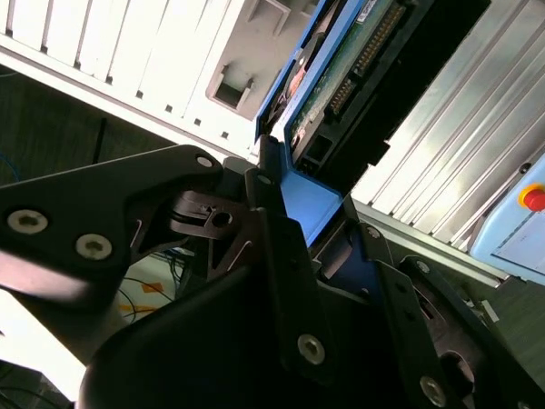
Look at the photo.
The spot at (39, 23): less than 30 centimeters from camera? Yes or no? no
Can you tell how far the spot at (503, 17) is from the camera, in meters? 0.410
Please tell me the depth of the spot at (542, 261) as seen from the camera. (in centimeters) 55.8
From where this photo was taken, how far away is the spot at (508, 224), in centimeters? 50.9
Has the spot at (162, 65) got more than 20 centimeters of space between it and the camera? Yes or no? yes
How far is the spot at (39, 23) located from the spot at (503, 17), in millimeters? 542
